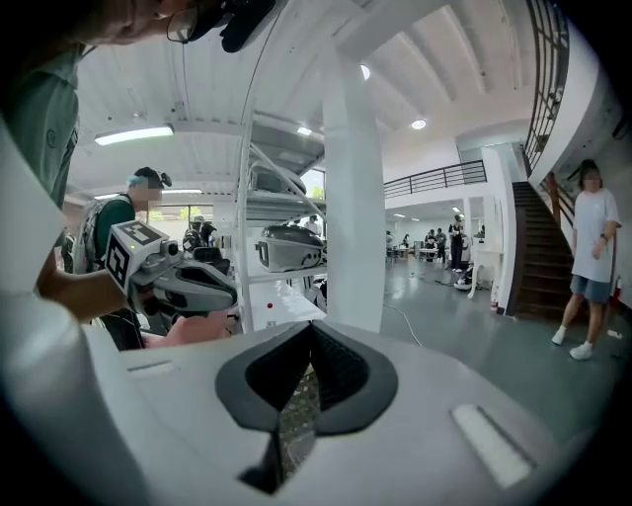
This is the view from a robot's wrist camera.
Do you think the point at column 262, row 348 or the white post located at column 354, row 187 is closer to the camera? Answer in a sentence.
Between the point at column 262, row 348 and the white post located at column 354, row 187, the one that comes first in depth is the point at column 262, row 348.
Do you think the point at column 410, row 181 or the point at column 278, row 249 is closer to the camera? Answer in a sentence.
Between the point at column 410, row 181 and the point at column 278, row 249, the one that comes first in depth is the point at column 278, row 249.
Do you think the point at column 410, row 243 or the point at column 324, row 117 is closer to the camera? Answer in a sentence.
Between the point at column 410, row 243 and the point at column 324, row 117, the one that comes first in depth is the point at column 324, row 117.
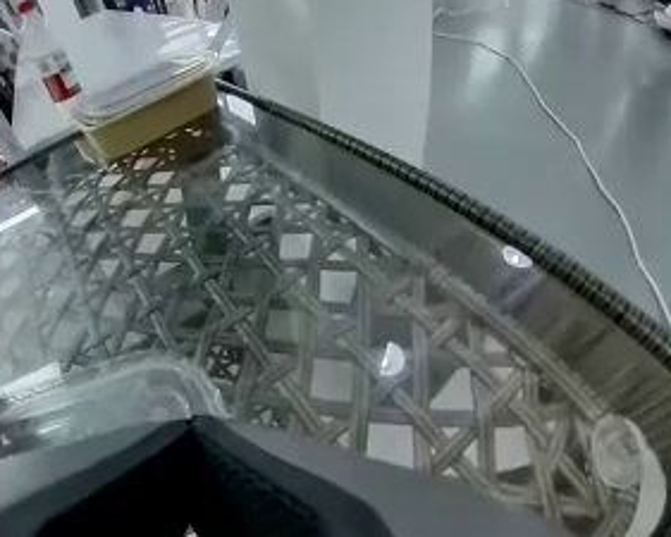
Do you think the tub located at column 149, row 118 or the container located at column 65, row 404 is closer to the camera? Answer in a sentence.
Between the tub located at column 149, row 118 and the container located at column 65, row 404, the one that comes first in depth is the container.
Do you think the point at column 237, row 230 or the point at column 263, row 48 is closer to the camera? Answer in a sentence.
Between the point at column 237, row 230 and the point at column 263, row 48, the one that comes first in depth is the point at column 237, row 230.
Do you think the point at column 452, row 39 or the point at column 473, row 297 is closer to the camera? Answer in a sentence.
Between the point at column 452, row 39 and the point at column 473, row 297, the one that comes first in depth is the point at column 473, row 297.
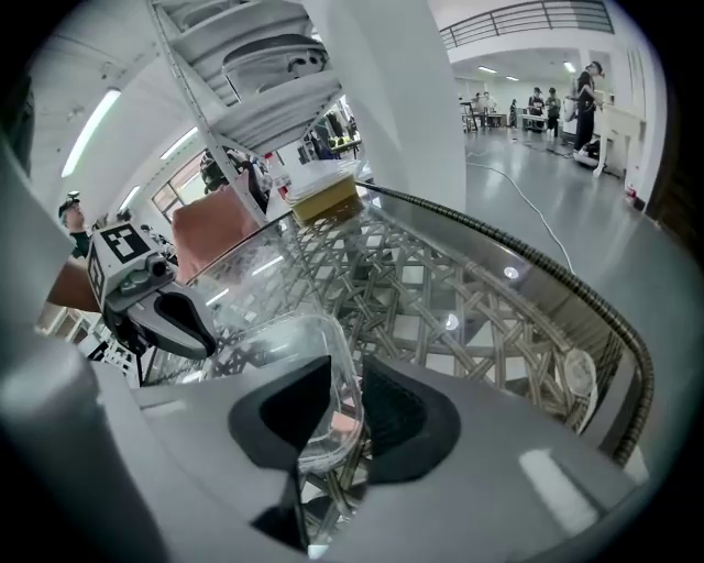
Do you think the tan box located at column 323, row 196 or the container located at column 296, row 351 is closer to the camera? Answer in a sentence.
Between the tan box located at column 323, row 196 and the container located at column 296, row 351, the one that comes first in depth is the container.
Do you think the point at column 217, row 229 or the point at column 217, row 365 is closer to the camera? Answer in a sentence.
Between the point at column 217, row 229 and the point at column 217, row 365, the one that comes first in depth is the point at column 217, row 365.
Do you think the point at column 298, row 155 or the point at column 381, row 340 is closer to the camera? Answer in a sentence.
Between the point at column 298, row 155 and the point at column 381, row 340, the one that comes first in depth is the point at column 381, row 340.
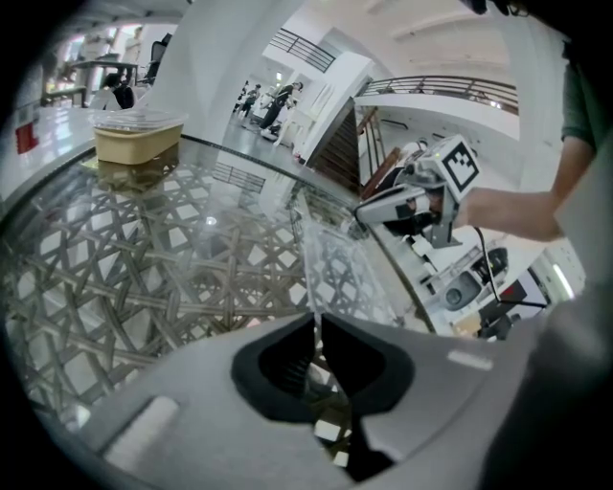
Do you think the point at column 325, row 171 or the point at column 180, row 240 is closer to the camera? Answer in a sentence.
Between the point at column 325, row 171 and the point at column 180, row 240, the one that comes first in depth is the point at column 180, row 240.
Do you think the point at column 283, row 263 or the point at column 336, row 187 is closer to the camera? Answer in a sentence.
Between the point at column 283, row 263 and the point at column 336, row 187, the one that comes first in depth is the point at column 283, row 263.
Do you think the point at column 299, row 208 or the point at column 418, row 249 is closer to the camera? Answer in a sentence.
Between the point at column 299, row 208 and the point at column 418, row 249, the one that comes first in depth is the point at column 299, row 208.
